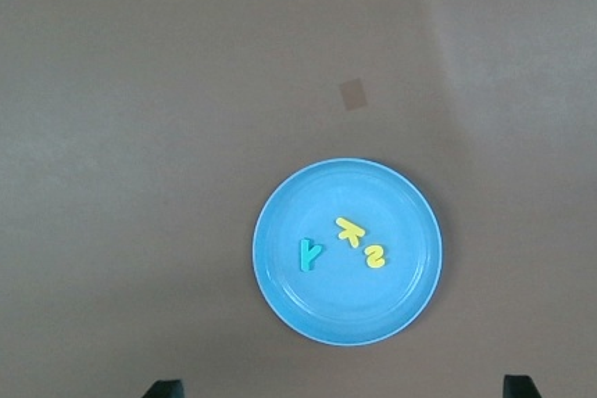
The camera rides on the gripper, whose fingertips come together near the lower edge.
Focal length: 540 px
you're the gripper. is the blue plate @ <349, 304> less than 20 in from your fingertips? Yes.
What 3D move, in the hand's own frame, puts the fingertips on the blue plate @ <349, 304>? 1.0 in left, 4.1 in down, 16.1 in forward.
